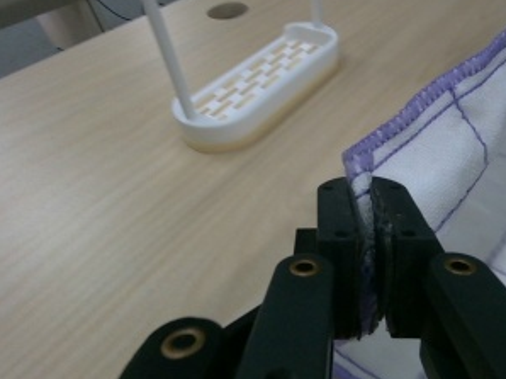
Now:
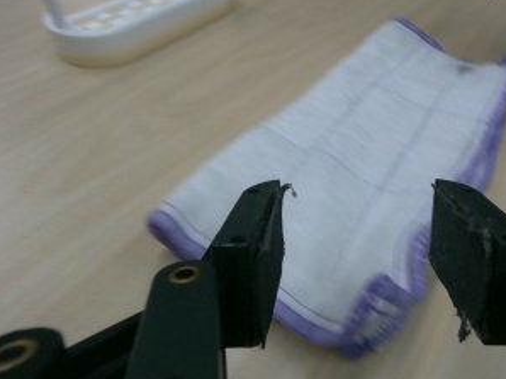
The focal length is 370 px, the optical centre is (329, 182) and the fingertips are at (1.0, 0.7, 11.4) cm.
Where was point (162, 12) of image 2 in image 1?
[278, 89]
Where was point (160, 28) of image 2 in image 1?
[279, 102]
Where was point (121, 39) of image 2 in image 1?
[245, 124]
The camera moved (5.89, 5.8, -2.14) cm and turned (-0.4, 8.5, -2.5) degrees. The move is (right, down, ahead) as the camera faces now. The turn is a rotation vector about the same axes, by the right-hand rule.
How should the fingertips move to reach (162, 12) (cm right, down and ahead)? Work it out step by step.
In image 1: (278, 89)
Lens distortion: small
With the camera's turn undone = (278, 89) rotated by (0.4, -8.5, 2.5) degrees = (225, 80)
Parallax in y = 80 - 12 = 68 px
Pixels from centre = 80 - 182 = -102 px
Depth = (focal length × move down - pixels from centre × move ahead) / parallax = (370 × 5.8 - (-102) × (-2.14)) / 68 = (2146 - 218.28) / 68 = 1927.72 / 68 = 28.3 cm
Right of the camera ≈ -13.0 cm
Down from the camera ≈ -13.1 cm
Offset = (right, down, depth) - fingertips = (-13.0, -13.1, 28.3) - (1.0, 0.7, 11.4) = (-14.0, -13.8, 16.9) cm
Is that point where the fingertips would close? no
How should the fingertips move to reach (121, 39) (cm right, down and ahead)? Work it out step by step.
In image 1: (245, 124)
Lens distortion: small
With the camera's turn undone = (245, 124) rotated by (0.4, -8.5, 2.5) degrees = (188, 114)
Parallax in y = 114 - 39 = 75 px
Pixels from centre = 114 - 182 = -68 px
Depth = (focal length × move down - pixels from centre × move ahead) / parallax = (370 × 5.8 - (-68) × (-2.14)) / 75 = (2146 - 145.52) / 75 = 2000.48 / 75 = 26.7 cm
Right of the camera ≈ -15.2 cm
Down from the camera ≈ -10.4 cm
Offset = (right, down, depth) - fingertips = (-15.2, -10.4, 26.7) - (1.0, 0.7, 11.4) = (-16.2, -11.1, 15.3) cm
Is that point where the fingertips would close? no
